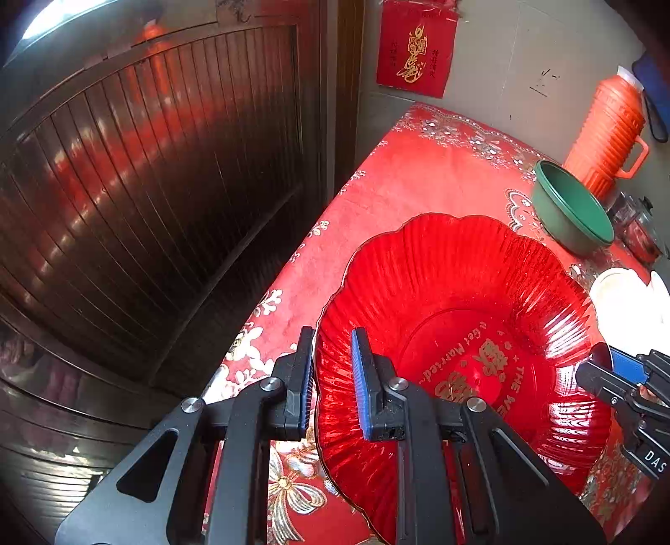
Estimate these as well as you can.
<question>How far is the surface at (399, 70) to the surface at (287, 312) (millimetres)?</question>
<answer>645</answer>
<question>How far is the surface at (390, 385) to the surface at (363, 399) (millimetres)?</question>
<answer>10</answer>
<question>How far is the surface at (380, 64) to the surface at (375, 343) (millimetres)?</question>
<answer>677</answer>
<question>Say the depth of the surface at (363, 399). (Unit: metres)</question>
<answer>0.074</answer>
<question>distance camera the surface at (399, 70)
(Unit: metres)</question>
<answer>0.482</answer>
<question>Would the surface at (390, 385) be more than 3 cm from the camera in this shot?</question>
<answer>Yes</answer>
